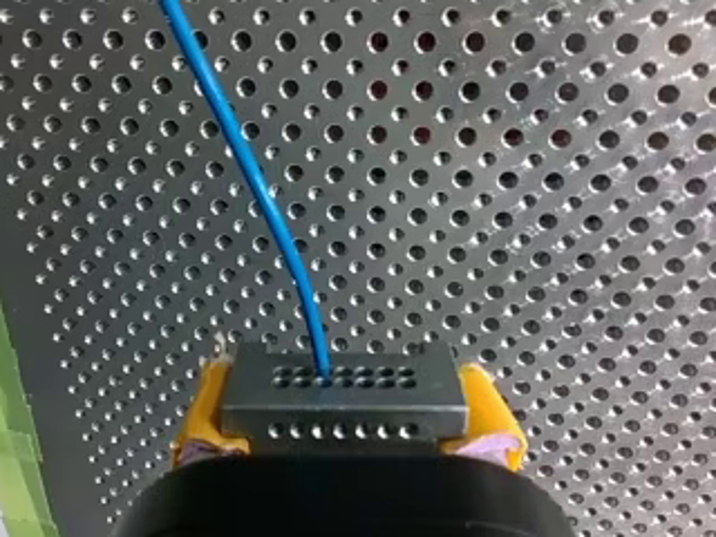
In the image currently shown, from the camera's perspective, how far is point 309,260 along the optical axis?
348 millimetres

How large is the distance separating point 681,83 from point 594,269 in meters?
0.091

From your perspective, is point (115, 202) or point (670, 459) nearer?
point (115, 202)

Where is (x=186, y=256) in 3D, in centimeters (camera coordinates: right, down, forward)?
(-9.2, -0.7, 35.7)

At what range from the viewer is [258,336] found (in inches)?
14.88

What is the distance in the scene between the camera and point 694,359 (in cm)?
34.9

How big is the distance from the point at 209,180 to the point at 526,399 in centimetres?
20.8

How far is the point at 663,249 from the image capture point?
0.322 meters

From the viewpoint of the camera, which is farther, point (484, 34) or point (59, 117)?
point (59, 117)

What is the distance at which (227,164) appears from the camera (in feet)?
1.078

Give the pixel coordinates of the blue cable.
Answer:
[249,168]

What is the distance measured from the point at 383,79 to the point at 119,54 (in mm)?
121

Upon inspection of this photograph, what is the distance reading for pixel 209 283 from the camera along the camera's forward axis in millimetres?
364

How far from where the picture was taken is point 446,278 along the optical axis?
1.128 ft

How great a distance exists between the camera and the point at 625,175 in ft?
1.007

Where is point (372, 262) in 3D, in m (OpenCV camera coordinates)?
(0.007, -0.003, 0.345)

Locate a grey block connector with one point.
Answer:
(343, 388)

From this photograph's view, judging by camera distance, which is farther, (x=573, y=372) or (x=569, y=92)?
(x=573, y=372)
